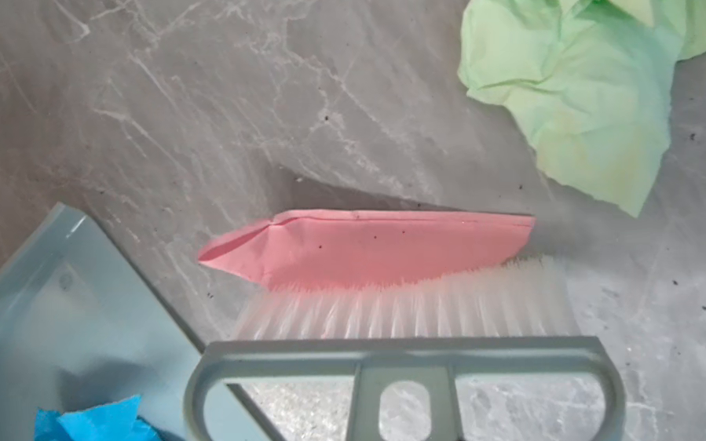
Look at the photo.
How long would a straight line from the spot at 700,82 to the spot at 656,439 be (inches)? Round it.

4 in

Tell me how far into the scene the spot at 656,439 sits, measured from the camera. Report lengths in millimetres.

175 mm

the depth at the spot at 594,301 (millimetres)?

175 mm

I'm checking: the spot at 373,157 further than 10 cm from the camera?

yes

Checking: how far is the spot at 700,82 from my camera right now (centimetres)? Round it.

16 cm

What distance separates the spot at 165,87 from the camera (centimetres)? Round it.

20 cm

